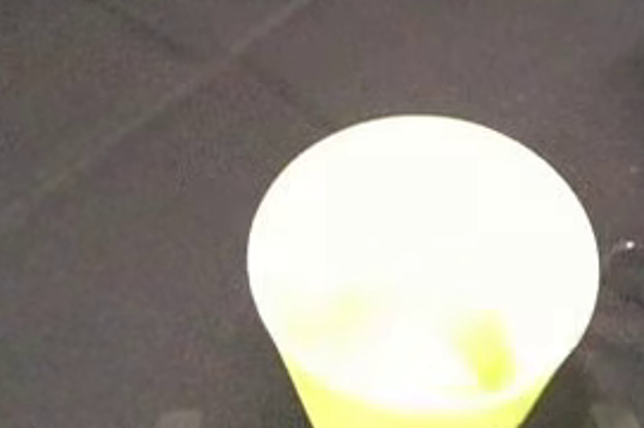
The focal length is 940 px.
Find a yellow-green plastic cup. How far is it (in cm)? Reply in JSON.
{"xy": [424, 260], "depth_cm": 20.8}
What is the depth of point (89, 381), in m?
0.246
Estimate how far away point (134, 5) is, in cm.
34.1
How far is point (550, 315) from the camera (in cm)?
17.6
